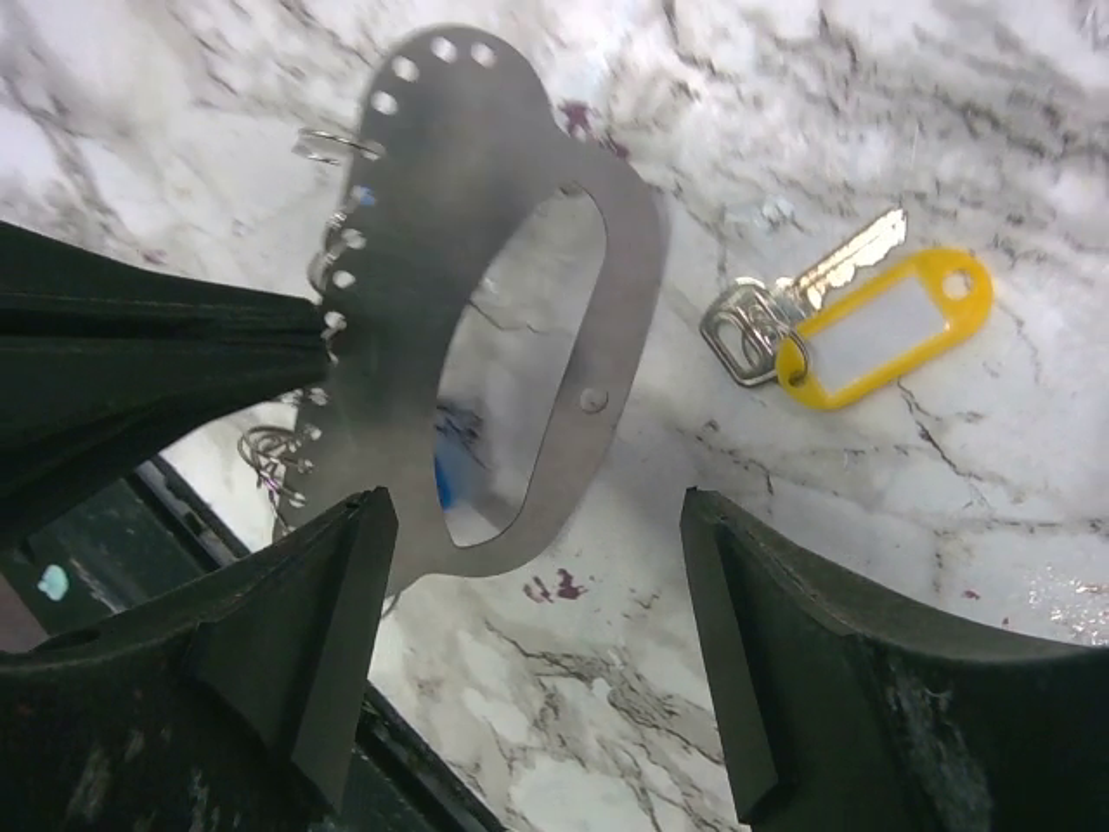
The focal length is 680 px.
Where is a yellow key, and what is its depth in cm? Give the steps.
Location: (926, 304)
Edge pixels: (861, 288), (909, 371)
Span in the image = √((909 − 861)² + (371 − 288)²) = 96 px
Physical span ≈ 2.2 cm
Depth = focal length × physical span / span in the image = 680 × 2.2 / 96 = 15.6 cm
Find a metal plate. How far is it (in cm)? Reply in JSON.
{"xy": [475, 146], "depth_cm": 15.8}
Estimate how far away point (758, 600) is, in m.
0.094
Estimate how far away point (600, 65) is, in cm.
17.9
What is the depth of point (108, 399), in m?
0.104
